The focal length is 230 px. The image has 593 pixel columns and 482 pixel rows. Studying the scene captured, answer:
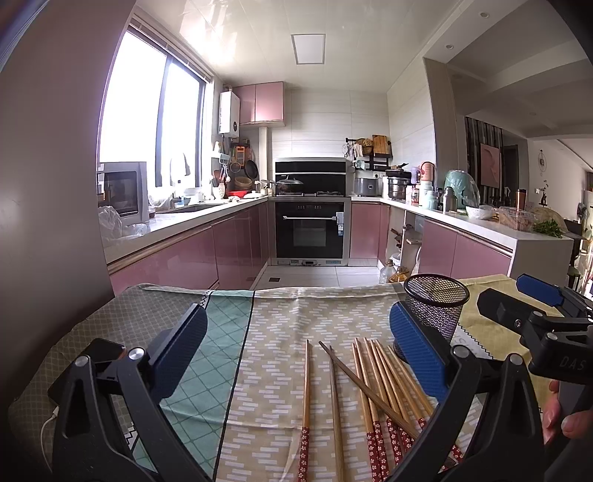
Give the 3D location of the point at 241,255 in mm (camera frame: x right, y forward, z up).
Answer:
(-408, 1631, -113)

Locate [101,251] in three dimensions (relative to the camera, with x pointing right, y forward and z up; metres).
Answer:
(-0.407, 0.343, -0.024)

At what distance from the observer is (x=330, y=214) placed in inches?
95.14

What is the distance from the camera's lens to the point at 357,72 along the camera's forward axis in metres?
2.027

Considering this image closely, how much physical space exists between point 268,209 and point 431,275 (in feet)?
7.426

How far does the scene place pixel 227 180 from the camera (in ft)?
7.841

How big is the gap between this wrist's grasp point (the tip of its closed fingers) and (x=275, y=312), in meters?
0.250

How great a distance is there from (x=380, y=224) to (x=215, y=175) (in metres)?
1.827

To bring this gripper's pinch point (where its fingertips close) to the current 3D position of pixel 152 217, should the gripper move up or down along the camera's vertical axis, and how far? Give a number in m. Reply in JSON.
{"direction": "up", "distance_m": 0.147}

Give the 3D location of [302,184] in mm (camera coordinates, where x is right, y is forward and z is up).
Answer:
(57, 2667, 658)

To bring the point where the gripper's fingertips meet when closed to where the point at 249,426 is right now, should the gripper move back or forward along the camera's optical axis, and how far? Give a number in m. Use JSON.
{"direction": "forward", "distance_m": 0.028}

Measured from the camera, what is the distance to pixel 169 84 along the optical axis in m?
1.403

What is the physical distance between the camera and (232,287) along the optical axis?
1438 millimetres

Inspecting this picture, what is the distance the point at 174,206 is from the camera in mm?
1454

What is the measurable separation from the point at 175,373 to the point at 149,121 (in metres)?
1.870

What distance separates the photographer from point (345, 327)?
327 millimetres

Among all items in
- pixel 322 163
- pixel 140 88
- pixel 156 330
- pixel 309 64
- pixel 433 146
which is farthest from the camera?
pixel 322 163

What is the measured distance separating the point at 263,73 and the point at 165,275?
2.477 metres

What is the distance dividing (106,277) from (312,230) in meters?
2.215

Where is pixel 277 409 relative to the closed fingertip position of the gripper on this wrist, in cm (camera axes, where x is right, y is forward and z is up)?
(-2.0, 5.2, -13.5)

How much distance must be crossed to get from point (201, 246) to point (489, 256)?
4.117ft

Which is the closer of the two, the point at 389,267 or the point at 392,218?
the point at 389,267

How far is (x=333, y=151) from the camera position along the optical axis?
2777 mm

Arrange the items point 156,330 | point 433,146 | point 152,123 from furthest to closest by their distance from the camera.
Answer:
point 433,146
point 152,123
point 156,330

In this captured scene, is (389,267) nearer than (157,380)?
No

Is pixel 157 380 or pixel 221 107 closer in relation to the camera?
pixel 157 380

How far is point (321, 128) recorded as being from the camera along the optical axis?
2717 mm
